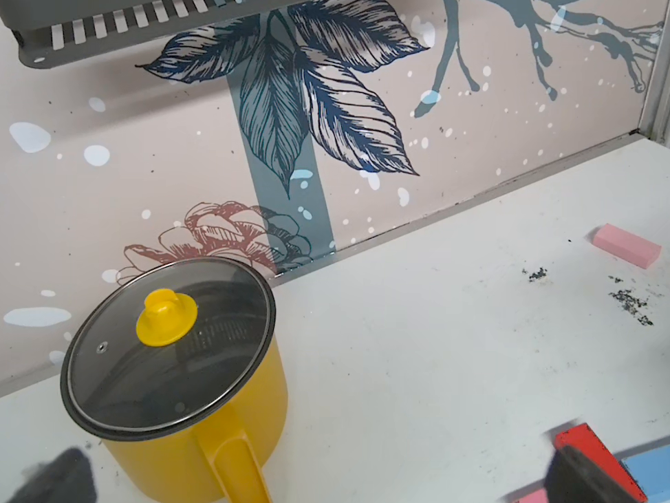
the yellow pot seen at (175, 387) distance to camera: 33.4 cm
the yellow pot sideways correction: 10.1 cm left
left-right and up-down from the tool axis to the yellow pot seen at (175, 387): 10.1 cm left; 17.3 cm down
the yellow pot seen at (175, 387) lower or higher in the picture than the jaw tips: higher
